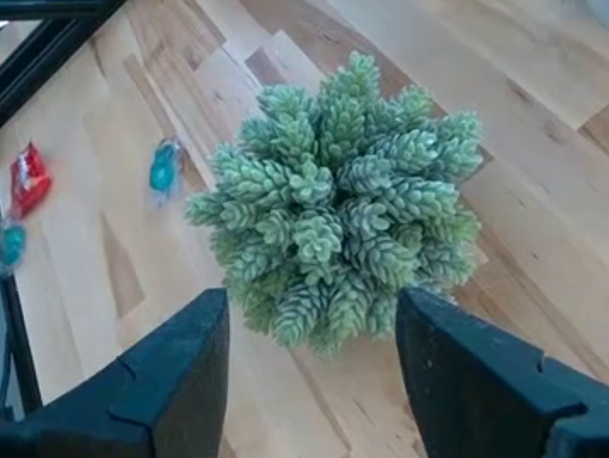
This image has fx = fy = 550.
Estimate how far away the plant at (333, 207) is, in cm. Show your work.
Physical span ~ 14.0 cm
Edges: (225, 267), (480, 128)
Apparent span = sqrt((480 - 225)**2 + (267 - 128)**2) = 290 px
Distance from the camera = focal length * physical span / apparent span = 550 * 14.0 / 290 = 26.6 cm
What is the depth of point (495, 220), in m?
0.335
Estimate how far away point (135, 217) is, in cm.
49.9
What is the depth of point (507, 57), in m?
0.369
